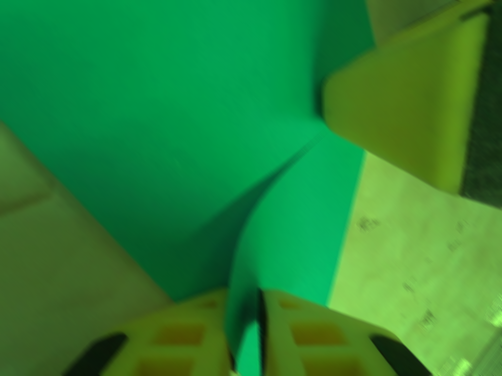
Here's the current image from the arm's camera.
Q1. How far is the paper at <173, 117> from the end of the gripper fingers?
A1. 2.3 in

